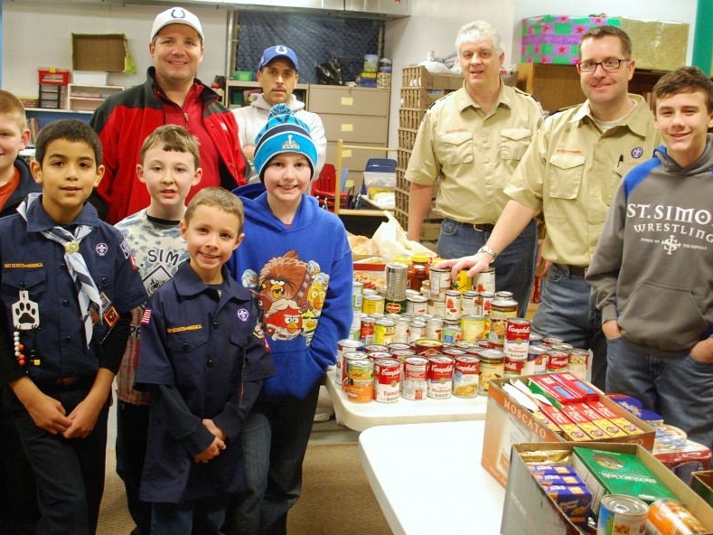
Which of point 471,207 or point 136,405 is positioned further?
point 471,207

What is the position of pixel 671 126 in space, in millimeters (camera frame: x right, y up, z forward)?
(881, 393, 2012)

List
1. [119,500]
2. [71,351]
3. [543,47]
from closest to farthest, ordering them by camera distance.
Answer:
1. [71,351]
2. [119,500]
3. [543,47]

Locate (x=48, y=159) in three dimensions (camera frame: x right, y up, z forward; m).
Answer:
(-0.82, 0.29, 1.92)

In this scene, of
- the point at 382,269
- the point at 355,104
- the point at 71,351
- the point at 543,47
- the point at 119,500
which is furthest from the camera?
the point at 355,104

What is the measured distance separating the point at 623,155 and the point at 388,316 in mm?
1180

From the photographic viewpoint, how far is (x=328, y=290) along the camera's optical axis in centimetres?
213

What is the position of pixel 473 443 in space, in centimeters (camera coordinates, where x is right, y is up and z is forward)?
(27, -40, 165)

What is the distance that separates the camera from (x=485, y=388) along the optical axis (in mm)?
1909

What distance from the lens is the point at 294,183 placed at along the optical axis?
208cm

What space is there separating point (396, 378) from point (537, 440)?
0.57 meters

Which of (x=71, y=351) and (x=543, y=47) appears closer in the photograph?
(x=71, y=351)

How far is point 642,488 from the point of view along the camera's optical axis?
3.57ft

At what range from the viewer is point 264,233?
2079 mm

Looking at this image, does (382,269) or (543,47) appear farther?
(543,47)

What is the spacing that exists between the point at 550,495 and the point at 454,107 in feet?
8.80

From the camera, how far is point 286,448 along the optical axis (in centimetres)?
218

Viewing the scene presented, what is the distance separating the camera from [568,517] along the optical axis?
104cm

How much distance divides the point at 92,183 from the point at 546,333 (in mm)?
1693

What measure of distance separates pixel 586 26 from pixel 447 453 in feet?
17.9

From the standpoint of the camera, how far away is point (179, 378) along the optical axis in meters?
1.88

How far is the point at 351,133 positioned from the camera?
1026 cm

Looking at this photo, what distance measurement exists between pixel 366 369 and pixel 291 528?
4.22ft
